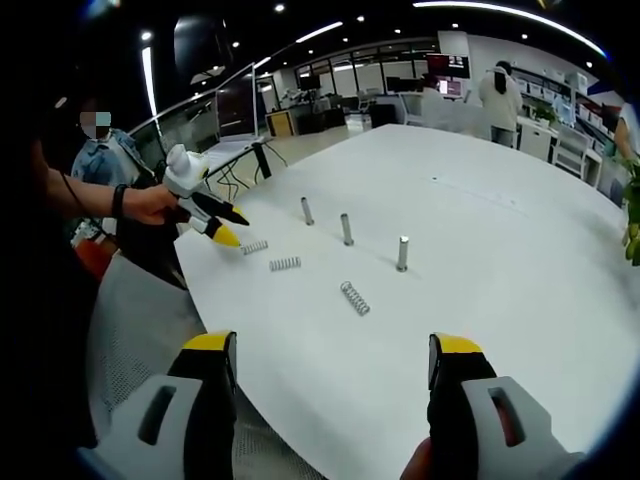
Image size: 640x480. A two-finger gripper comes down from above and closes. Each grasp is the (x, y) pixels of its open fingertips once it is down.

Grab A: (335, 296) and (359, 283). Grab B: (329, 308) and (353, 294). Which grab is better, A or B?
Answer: A

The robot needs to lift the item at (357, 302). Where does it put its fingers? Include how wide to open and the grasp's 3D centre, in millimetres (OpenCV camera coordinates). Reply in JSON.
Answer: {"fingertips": [[336, 281], [377, 318]], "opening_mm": 82, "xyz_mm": [36, 71, 270]}

